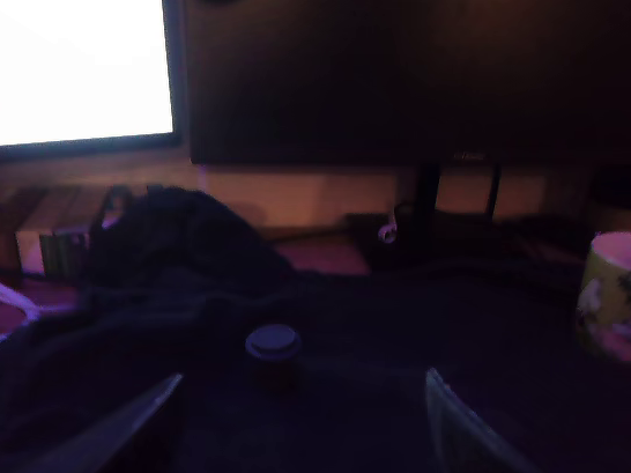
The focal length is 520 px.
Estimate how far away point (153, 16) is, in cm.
44.6
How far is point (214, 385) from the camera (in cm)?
35.0
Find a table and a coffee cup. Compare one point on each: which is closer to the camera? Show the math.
Table: pixel (349, 455), depth ≈ 30.0 cm
Coffee cup: pixel (615, 296), depth ≈ 37.4 cm
Depths: 30.0 < 37.4
Closer to the camera: table
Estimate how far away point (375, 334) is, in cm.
40.8
